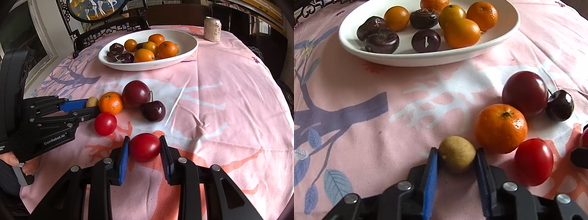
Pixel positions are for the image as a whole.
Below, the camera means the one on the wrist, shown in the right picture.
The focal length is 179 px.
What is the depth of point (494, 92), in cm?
16.6
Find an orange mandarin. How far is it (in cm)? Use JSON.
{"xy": [501, 128], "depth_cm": 11.3}
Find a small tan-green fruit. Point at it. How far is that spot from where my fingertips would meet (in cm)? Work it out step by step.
Where the fingertips would meet: at (456, 153), depth: about 13.1 cm
Small tan-green fruit: at (457, 157), depth: about 10.9 cm
Ahead = object depth - fingertip depth = 10.9 - 13.1 = -2.2 cm
Right of the fingertips: about 0.1 cm
Down from the fingertips: about -0.3 cm
Total distance = sqrt(ahead^2 + right^2 + down^2) = sqrt((-2.2)^2 + 0.1^2 + (-0.3)^2) = 2.2 cm
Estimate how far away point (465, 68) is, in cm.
18.5
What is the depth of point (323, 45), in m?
0.217
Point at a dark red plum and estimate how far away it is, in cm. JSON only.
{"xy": [525, 93], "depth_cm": 13.0}
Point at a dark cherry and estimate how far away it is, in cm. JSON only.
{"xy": [560, 105], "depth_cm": 13.5}
